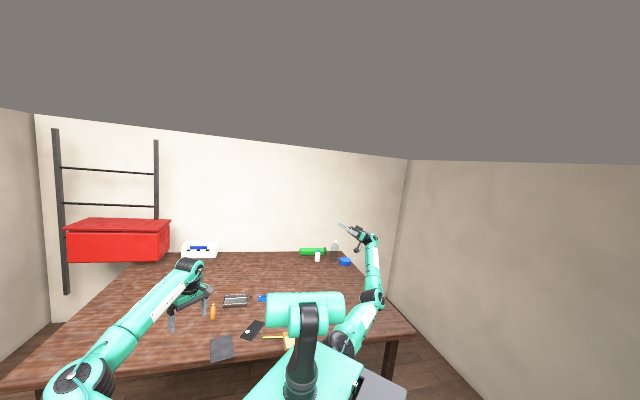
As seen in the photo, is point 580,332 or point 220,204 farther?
point 220,204

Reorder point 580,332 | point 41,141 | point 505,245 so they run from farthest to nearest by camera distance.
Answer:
point 41,141, point 505,245, point 580,332

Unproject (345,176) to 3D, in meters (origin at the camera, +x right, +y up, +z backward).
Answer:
(0.301, 0.277, -2.746)

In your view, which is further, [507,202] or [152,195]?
[152,195]

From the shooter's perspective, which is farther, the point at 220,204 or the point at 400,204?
the point at 400,204

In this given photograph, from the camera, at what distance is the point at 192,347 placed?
1.189 metres

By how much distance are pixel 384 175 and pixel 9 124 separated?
3336 millimetres

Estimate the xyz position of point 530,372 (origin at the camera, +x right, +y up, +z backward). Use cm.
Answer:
(143.9, -117.9, -159.1)

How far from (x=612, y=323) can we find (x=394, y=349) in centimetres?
116.4

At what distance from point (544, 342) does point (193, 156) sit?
10.239 ft

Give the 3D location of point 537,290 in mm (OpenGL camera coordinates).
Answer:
(1475, -614, -1578)

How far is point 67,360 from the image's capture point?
1.051 metres

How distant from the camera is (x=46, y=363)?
1027 mm

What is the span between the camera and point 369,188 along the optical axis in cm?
286.1

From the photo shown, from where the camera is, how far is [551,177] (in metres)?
1.538

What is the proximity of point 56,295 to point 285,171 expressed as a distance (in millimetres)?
2430

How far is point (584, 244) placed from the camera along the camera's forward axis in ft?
4.495

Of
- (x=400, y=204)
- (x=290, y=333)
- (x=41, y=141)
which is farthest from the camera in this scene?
(x=400, y=204)

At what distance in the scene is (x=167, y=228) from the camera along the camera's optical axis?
215.6 cm

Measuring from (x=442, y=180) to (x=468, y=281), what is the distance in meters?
0.990

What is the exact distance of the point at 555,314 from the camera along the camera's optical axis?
4.855 ft

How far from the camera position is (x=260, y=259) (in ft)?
7.523

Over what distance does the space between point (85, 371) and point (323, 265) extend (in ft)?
6.237
